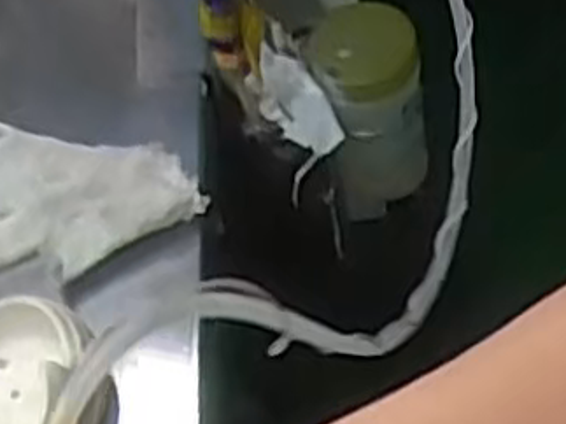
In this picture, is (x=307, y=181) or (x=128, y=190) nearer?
(x=128, y=190)

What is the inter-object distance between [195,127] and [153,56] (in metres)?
0.053

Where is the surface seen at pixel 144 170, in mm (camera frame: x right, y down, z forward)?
(-80, -24, 701)

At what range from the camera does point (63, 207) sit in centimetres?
70.5

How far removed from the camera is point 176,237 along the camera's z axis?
69.6 centimetres

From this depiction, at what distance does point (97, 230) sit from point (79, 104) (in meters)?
0.180

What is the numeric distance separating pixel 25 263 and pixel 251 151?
0.701 feet

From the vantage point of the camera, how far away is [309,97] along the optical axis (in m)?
0.847

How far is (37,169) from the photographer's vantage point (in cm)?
73.8

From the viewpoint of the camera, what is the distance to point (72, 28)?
2.882 ft

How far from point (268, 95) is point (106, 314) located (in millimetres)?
236

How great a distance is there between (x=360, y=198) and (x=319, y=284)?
0.266 feet

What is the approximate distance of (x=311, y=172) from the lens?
0.849 m

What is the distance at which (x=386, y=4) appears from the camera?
2.852ft

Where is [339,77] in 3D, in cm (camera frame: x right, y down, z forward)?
(4.0, -9.5, 84.0)

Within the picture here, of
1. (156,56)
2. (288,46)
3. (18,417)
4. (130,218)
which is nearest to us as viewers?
(18,417)

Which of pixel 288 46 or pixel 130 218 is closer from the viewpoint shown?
pixel 130 218

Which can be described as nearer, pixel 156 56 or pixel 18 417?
pixel 18 417

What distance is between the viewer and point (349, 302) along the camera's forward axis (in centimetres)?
96.4

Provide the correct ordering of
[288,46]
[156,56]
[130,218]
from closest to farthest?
[130,218]
[156,56]
[288,46]

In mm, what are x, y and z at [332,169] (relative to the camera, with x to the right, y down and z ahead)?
(37, -32, 877)

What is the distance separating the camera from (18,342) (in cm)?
62.5

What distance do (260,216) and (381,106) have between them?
125mm
